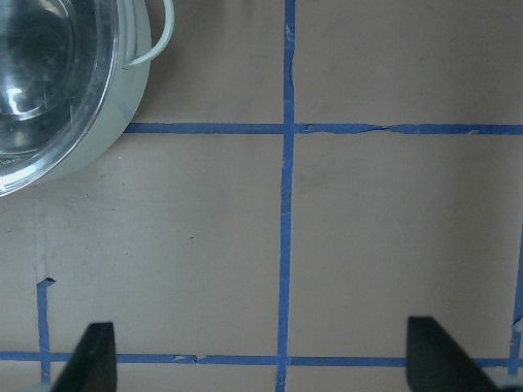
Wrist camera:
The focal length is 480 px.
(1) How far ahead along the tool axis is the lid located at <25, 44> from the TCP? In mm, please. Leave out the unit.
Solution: 264
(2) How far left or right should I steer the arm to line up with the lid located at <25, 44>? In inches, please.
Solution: left: 7.2
